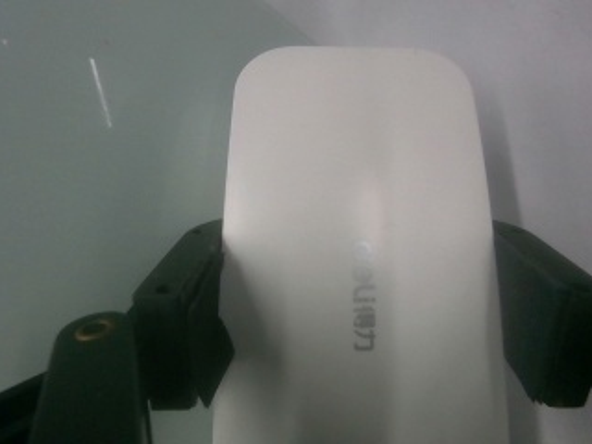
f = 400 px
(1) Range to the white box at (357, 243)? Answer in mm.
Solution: It's about 77 millimetres away.
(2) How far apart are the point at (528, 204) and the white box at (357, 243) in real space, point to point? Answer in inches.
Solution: Around 2.8 inches, point to point.
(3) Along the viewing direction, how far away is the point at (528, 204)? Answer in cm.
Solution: 11.7 centimetres.
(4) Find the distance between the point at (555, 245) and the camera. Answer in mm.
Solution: It's about 110 millimetres away.
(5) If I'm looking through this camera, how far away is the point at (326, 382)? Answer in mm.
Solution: Its depth is about 70 millimetres.
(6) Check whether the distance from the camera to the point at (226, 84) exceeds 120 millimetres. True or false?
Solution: True
